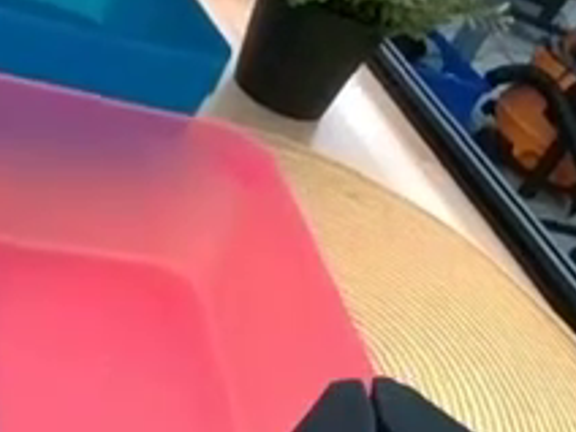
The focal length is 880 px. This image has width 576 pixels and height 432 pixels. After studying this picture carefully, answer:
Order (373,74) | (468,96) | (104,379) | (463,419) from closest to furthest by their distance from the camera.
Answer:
(104,379), (463,419), (373,74), (468,96)

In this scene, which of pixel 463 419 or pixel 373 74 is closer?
pixel 463 419

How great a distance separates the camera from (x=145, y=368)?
31.9 centimetres

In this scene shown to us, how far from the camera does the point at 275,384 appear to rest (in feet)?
0.971

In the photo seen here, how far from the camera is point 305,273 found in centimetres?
30.2

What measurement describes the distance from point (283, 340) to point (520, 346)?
0.640 ft

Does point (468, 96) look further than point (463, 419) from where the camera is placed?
Yes

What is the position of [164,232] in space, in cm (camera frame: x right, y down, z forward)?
(-5.1, 0.7, 36.0)

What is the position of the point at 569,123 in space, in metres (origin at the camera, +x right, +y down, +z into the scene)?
(0.852, -0.277, 2.692)

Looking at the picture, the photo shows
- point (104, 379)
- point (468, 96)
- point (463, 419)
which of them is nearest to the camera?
point (104, 379)

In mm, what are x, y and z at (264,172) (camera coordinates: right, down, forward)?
(-9, -16, 335)

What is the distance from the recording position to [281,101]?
54.6 cm

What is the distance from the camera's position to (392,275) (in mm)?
454

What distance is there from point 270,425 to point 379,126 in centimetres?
34.7

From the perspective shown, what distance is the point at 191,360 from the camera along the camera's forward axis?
1.092ft

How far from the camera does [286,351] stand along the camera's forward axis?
0.297m

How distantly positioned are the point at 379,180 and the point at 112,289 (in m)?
0.235

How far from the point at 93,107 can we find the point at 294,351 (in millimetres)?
116

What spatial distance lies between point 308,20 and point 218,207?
7.42 inches

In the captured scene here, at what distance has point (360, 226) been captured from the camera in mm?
479

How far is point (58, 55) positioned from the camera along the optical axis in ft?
1.189
